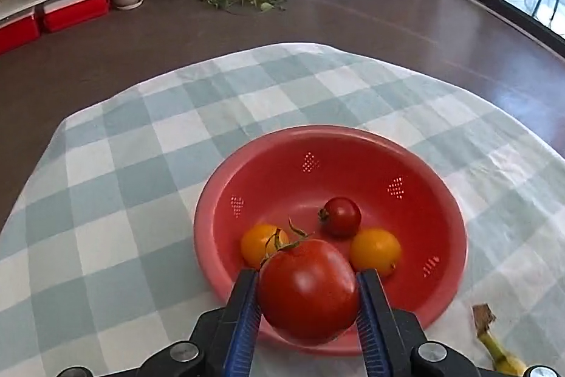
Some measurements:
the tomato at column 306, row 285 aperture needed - 3.0 cm
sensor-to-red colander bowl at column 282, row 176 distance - 32.2 cm
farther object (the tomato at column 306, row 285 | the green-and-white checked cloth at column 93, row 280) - the green-and-white checked cloth
